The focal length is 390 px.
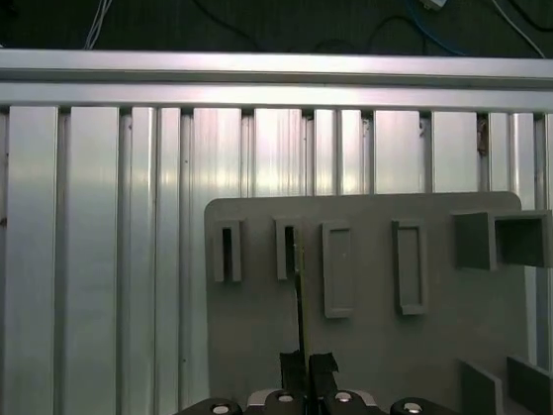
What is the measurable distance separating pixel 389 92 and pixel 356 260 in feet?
0.38

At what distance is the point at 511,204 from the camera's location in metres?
0.25

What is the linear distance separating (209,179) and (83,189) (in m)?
0.08

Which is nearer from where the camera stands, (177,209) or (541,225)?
(541,225)

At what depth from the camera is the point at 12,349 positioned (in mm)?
247

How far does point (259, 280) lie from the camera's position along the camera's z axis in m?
0.24

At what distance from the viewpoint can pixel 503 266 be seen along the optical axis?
25.0cm

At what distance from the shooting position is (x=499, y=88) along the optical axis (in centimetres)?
27.5

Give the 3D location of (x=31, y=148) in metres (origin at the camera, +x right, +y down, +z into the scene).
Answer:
(-0.160, -0.039, 0.257)

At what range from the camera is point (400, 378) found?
0.24m

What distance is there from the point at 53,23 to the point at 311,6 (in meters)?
0.74

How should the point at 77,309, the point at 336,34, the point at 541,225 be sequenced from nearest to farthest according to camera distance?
the point at 541,225 → the point at 77,309 → the point at 336,34

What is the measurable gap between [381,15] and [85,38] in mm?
854

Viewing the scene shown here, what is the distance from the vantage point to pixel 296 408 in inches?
4.14

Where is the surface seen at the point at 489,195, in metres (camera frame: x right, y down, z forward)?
(0.140, -0.008, 0.255)

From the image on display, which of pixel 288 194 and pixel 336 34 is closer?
pixel 288 194

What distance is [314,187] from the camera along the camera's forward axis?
258mm

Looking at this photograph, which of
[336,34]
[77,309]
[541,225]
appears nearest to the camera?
[541,225]

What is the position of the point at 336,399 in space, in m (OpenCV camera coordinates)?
(0.018, 0.057, 0.114)

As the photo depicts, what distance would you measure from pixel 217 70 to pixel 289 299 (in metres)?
0.16

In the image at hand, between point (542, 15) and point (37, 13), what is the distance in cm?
147.3

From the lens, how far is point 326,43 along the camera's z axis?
3.715 feet

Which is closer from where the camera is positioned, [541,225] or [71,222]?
[541,225]
